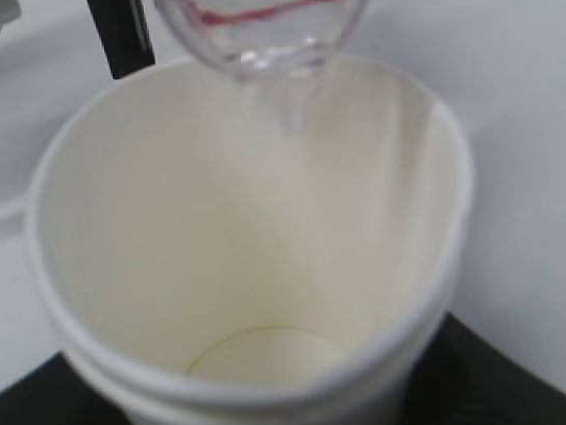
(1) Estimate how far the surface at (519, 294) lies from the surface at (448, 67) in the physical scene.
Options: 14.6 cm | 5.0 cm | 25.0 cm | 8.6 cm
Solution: 14.6 cm
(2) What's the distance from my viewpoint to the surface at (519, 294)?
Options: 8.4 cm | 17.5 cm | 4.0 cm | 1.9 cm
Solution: 17.5 cm
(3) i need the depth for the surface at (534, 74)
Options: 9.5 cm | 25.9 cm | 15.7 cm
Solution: 25.9 cm
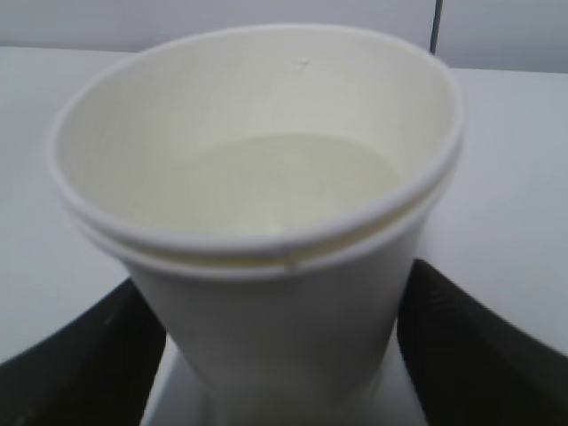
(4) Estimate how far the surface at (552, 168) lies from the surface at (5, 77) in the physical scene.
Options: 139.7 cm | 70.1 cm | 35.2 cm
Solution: 35.2 cm
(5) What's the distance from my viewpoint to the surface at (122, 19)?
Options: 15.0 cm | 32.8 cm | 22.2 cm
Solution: 32.8 cm
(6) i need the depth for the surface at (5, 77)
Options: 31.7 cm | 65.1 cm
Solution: 31.7 cm
